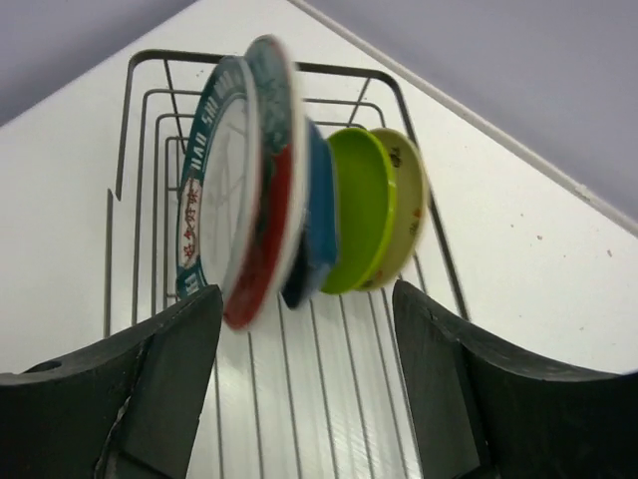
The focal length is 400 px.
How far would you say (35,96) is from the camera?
41.1 centimetres

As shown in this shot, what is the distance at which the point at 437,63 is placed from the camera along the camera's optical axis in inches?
22.85

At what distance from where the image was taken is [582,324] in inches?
17.55

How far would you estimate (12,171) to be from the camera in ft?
1.23

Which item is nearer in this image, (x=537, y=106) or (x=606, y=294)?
(x=606, y=294)

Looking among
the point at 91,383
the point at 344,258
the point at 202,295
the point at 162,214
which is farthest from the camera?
the point at 162,214

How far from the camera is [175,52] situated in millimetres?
446

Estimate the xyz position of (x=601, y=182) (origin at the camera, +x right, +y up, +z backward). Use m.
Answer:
(0.405, 0.087, -0.562)

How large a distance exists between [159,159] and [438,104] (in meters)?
0.37

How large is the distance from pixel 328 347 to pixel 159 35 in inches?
16.83

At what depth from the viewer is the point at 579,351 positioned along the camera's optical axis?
430mm

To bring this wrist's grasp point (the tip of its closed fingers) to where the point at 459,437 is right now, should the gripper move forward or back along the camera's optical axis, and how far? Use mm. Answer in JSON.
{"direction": "back", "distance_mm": 69}

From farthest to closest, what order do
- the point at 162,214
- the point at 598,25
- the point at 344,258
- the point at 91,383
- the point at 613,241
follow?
the point at 613,241 → the point at 598,25 → the point at 162,214 → the point at 344,258 → the point at 91,383

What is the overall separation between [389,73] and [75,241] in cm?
43.9

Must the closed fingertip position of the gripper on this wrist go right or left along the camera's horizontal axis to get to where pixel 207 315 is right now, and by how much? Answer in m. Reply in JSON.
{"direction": "left", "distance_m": 0.032}

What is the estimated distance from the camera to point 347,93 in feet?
1.68

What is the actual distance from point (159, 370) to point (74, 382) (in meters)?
0.03

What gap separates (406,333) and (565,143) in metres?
0.56

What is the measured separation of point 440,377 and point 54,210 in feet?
1.31

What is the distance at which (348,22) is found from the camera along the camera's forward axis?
57.6 centimetres

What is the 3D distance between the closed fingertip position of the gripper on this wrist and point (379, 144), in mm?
177

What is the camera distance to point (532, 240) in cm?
48.0

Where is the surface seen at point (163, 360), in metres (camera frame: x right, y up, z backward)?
(-0.038, -0.028, -0.094)

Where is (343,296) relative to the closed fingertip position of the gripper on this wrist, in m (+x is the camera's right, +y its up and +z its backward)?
(0.027, -0.035, -0.241)

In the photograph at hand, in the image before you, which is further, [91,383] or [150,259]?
[150,259]

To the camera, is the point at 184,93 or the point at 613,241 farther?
the point at 613,241

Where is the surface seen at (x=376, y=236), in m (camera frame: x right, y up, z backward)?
(0.041, 0.005, -0.292)
